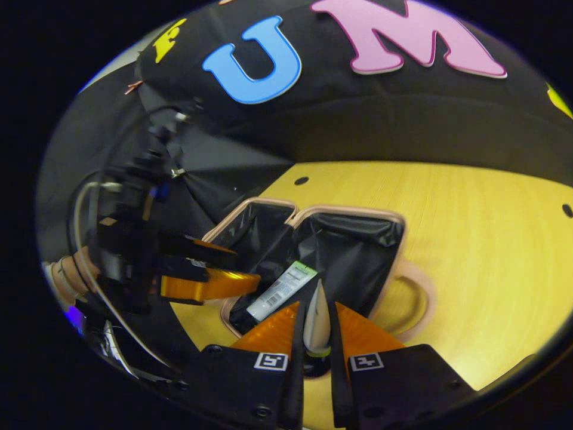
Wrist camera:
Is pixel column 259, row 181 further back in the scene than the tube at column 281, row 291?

Yep

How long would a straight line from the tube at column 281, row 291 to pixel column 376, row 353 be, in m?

I get 0.290 meters.

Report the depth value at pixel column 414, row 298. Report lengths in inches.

The depth is 8.8 inches.

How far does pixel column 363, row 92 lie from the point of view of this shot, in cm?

Somewhere near 34.1 centimeters.

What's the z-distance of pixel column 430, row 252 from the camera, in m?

Looks like 0.265 meters.

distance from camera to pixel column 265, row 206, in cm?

Roughly 52.6 centimeters.

